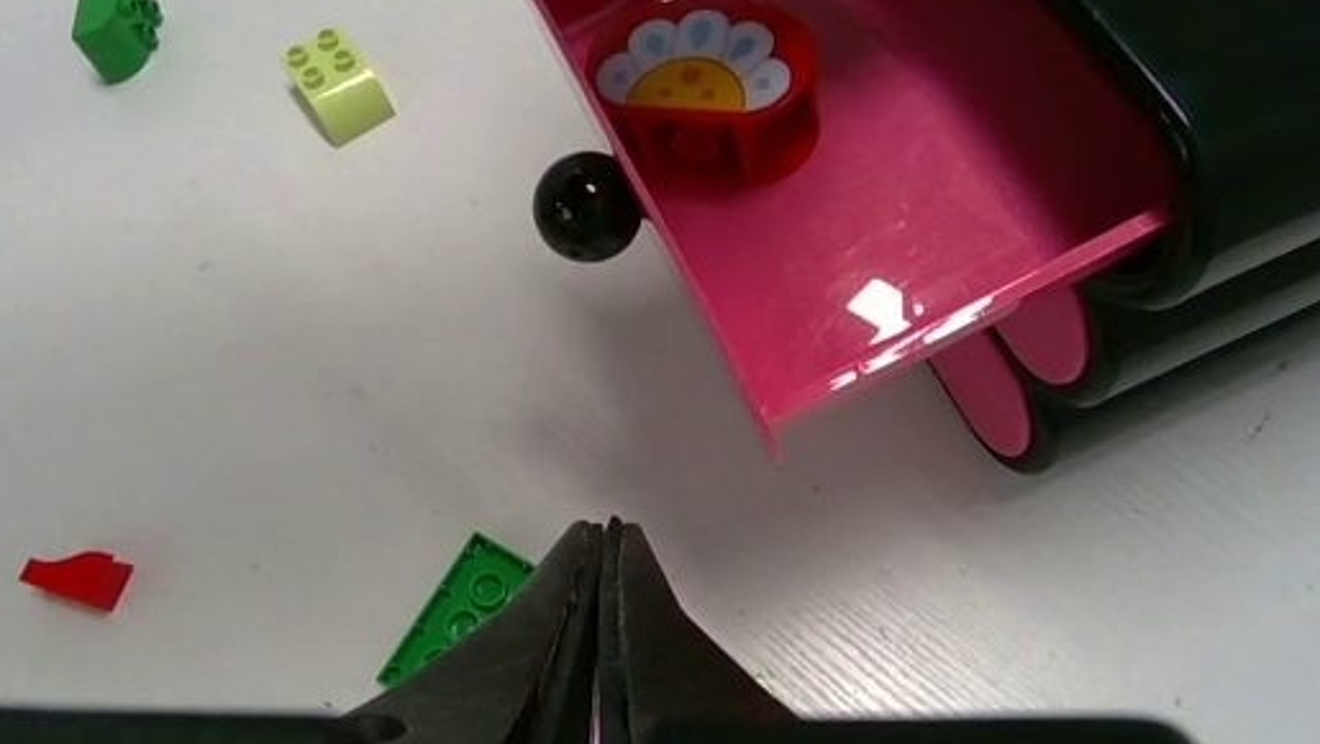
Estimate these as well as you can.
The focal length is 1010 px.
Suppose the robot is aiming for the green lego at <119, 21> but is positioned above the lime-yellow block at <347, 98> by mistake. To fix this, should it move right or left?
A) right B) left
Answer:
B
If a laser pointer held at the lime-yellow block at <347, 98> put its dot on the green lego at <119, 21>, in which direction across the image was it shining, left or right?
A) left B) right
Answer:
A
